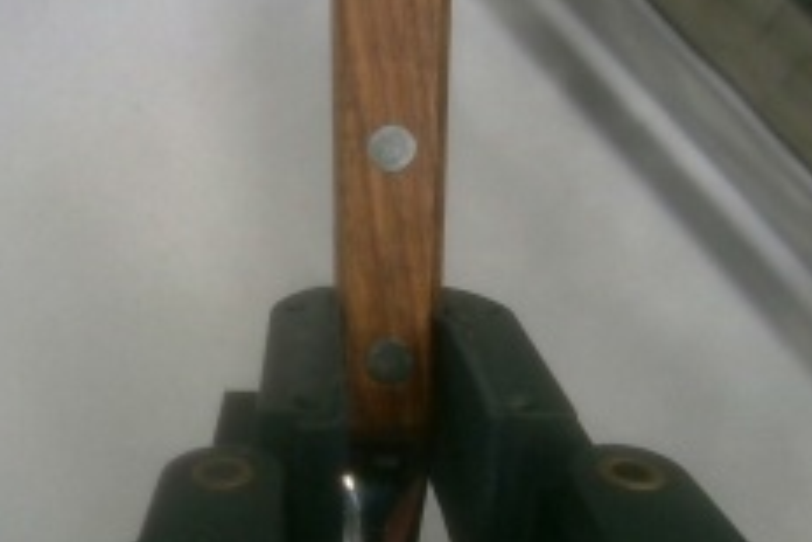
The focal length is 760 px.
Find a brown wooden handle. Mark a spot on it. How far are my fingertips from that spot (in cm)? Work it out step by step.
Where the fingertips would meet: pixel (377, 341), depth ≈ 11.2 cm
Brown wooden handle: pixel (397, 96), depth ≈ 7.8 cm
Forward = object depth - fingertip depth = 7.8 - 11.2 = -3.4 cm
Right of the fingertips ≈ -0.1 cm
Down from the fingertips ≈ -2.7 cm
Distance = √(forward² + right² + down²) = √((-3.4)² + (-0.1)² + (-2.7)²) = 4.3 cm
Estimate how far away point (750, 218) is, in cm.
14.0
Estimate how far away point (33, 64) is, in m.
0.157
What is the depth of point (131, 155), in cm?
15.3
